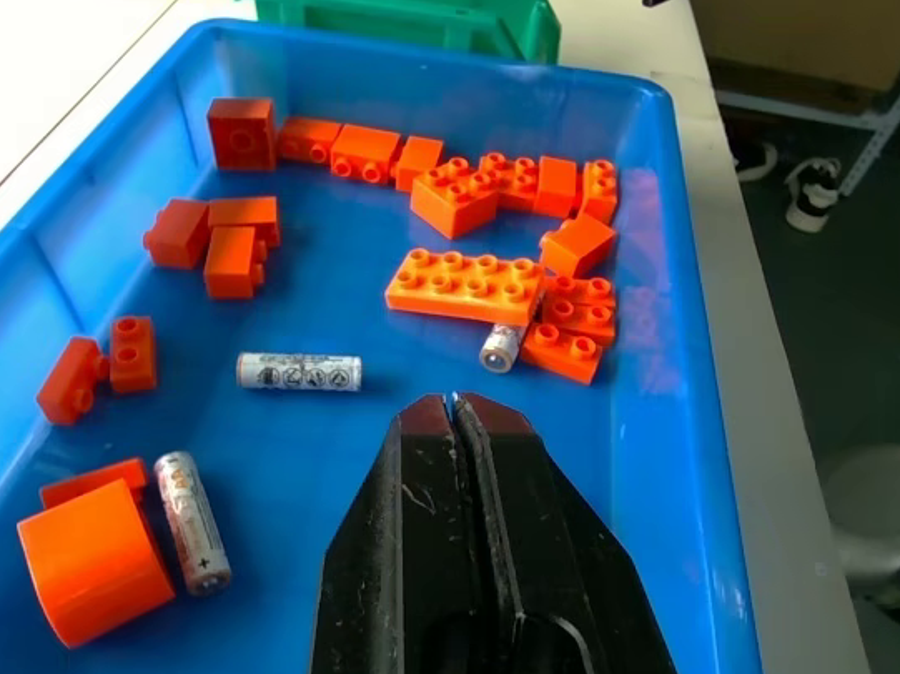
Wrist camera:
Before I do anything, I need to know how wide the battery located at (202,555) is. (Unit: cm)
1.2 centimetres.

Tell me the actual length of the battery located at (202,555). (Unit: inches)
1.8 inches.

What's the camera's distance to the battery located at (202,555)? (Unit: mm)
188 millimetres.

